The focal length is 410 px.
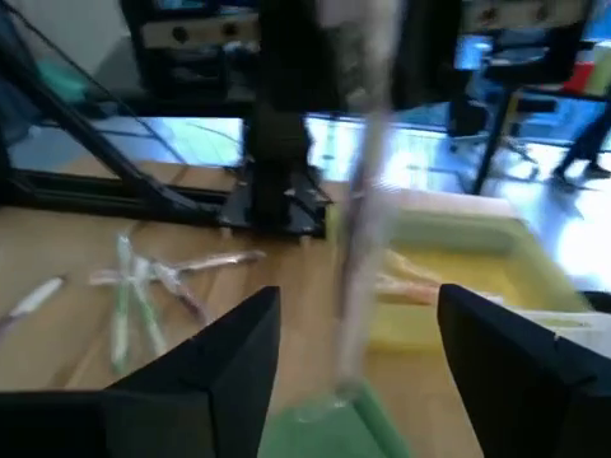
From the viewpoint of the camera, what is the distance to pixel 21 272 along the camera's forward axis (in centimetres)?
46.2

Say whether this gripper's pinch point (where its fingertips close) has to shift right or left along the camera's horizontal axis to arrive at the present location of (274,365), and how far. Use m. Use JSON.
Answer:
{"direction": "left", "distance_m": 0.024}

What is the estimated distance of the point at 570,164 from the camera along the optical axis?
9.665 feet

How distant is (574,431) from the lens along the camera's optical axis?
55 mm

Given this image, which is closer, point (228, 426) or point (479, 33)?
point (228, 426)

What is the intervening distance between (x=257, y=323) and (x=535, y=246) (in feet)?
1.619

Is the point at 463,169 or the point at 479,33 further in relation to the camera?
the point at 463,169

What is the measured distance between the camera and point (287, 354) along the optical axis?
0.397 m

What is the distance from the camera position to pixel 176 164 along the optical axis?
71.5 cm

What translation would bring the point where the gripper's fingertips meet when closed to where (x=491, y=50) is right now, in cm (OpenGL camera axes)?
(6.2, 9.3, -5.9)

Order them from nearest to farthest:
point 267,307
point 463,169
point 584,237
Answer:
point 267,307
point 584,237
point 463,169

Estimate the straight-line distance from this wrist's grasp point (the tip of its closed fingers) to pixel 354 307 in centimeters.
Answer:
2.3

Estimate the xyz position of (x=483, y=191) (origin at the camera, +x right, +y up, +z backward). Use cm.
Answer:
(113.3, 23.9, -256.7)

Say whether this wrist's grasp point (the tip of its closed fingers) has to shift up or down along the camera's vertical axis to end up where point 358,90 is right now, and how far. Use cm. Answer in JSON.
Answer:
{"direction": "up", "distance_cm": 5.2}

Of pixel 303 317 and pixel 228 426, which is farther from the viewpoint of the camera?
pixel 303 317

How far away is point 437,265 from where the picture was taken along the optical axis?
52.7cm

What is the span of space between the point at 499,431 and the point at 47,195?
630 millimetres

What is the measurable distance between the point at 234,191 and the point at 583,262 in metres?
2.177

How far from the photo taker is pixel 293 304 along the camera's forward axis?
454mm

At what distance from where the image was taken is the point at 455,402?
1.186 feet

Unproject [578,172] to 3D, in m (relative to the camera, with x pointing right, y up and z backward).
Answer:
(2.098, 0.435, -3.040)

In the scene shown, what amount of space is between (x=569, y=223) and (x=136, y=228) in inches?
104.00

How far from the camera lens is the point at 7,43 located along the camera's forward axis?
1.555ft

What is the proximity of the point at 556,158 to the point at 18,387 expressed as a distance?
3.653 meters

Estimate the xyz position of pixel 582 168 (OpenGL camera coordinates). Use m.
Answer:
(2.116, 0.462, -3.020)

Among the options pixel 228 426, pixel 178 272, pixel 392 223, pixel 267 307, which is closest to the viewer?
pixel 228 426

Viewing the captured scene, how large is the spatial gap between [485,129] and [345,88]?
3398 millimetres
